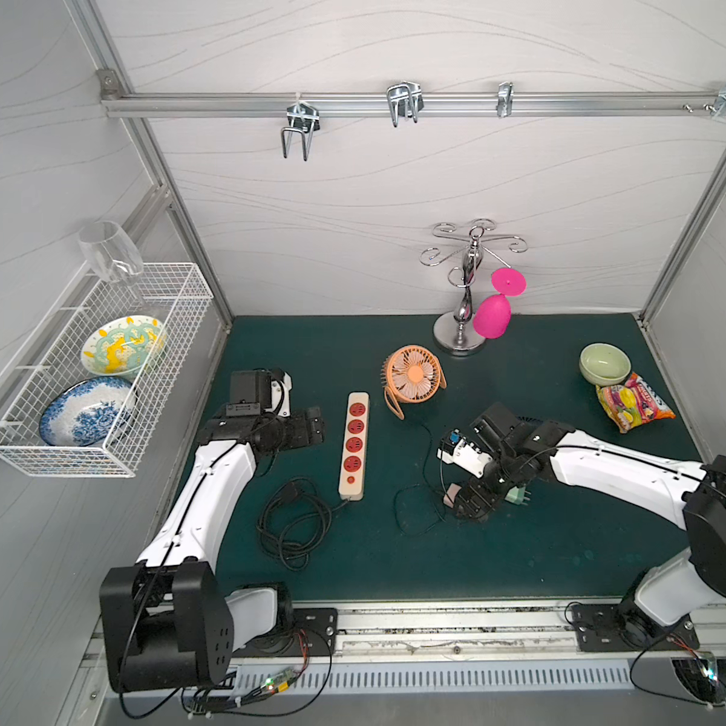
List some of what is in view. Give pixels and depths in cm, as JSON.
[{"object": "white wire basket", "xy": [98, 388], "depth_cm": 64.4}, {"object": "clear glass cup", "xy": [103, 241], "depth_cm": 64.8}, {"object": "pink plastic goblet", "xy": [492, 319], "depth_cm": 101.7}, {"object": "chrome cup holder stand", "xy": [457, 333], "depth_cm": 118.9}, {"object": "aluminium top rail", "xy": [113, 104], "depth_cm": 78.7}, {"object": "yellow green patterned plate", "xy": [126, 344], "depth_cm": 72.3}]
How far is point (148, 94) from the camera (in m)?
0.826
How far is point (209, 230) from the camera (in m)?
1.059
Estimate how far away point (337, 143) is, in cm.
90.7
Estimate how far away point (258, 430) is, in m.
0.604
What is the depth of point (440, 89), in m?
0.831
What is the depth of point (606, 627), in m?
0.754
